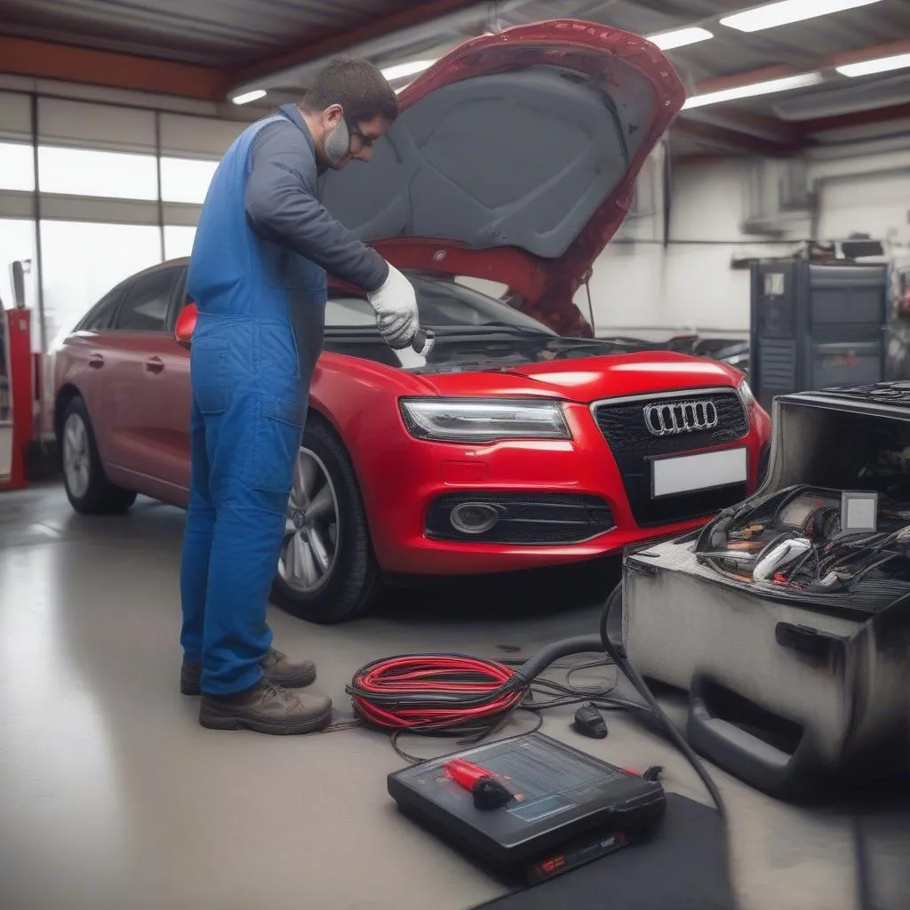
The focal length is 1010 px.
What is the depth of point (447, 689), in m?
2.19
